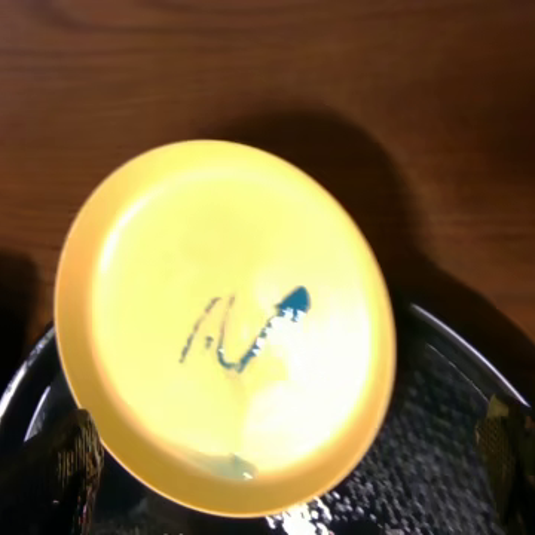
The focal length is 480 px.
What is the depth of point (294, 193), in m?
0.214
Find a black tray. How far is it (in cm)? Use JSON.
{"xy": [416, 491], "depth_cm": 22.3}
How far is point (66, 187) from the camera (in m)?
0.326
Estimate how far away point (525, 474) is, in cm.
7.8
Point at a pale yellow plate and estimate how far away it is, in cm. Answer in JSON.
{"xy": [225, 324], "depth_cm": 24.9}
